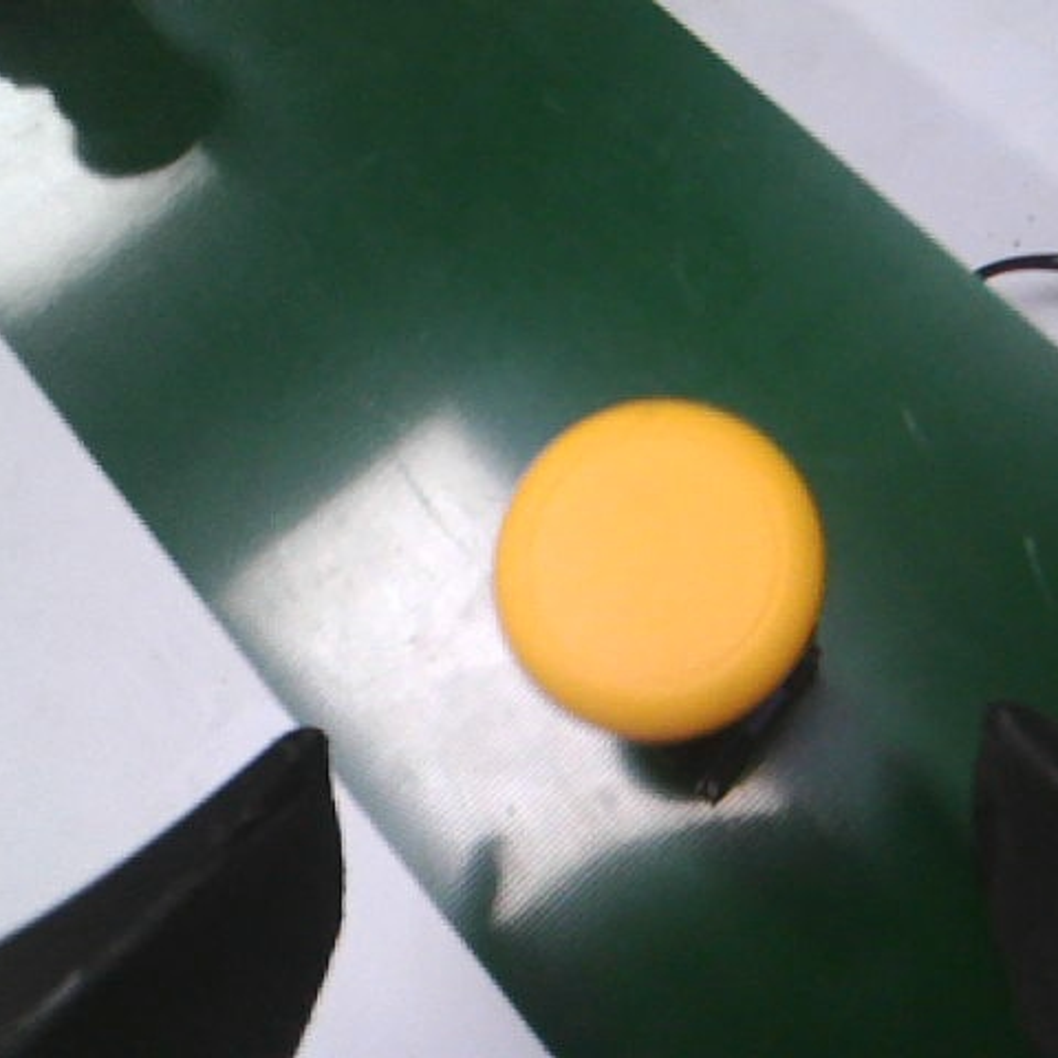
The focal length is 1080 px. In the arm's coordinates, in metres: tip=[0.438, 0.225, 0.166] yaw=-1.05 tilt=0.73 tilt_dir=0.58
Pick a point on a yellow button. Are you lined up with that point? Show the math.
Yellow button: pixel (660, 552)
Spot straight below the gripper: (694, 846)
Error right in the image ~ -0.001 m
Error up in the image ~ 0.026 m
Image right, in the arm's axes = (cos(yaw), sin(yaw)) = (cos(-1.05), sin(-1.05)) = (0.498, -0.867)
Image up, in the arm's axes = (-sin(yaw), cos(yaw)) = (0.867, 0.498)
Move = error right * image right + error up * image up = -0.001 * (0.498, -0.867) + 0.026 * (0.867, 0.498) = (0.022, 0.014) m
Goal = tip + move = (0.438, 0.225) + (0.022, 0.014) = (0.460, 0.239) m
Distance to move = sqrt(0.022**2 + 0.014**2) = 0.026 m
Lined up (within 0.02 m)? 0.026 >= 0.02, so no
